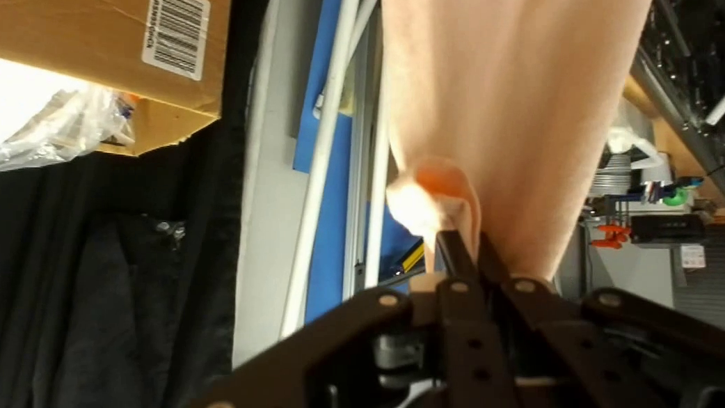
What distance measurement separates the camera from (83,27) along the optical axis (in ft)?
1.271

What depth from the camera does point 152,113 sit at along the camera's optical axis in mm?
580

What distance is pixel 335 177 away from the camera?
1461 mm

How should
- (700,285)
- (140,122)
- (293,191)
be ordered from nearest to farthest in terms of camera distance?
(140,122) < (293,191) < (700,285)

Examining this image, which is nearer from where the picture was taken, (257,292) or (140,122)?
(140,122)

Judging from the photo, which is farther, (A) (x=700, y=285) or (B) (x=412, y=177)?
(A) (x=700, y=285)

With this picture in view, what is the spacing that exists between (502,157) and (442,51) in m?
0.040

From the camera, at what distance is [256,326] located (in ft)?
4.146

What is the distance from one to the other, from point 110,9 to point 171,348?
569 millimetres

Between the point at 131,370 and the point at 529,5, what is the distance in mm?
760

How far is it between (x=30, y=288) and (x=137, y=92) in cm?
44.2

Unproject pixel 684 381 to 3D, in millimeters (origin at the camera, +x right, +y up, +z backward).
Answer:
(66, -37, -105)

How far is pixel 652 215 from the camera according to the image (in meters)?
2.009

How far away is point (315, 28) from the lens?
1375mm

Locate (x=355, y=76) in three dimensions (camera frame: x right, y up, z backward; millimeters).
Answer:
(-17, 334, -1333)

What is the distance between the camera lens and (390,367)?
0.401 ft

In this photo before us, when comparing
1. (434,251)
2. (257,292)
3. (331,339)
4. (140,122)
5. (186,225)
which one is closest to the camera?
(331,339)

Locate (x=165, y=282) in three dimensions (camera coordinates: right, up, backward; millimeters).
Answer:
(-315, -125, -823)

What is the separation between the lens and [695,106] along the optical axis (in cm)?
145.4

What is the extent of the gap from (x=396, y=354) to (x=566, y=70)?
0.107m

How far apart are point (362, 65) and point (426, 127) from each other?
3.879ft

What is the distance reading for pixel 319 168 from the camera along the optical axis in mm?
1046

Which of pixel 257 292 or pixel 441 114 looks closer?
pixel 441 114
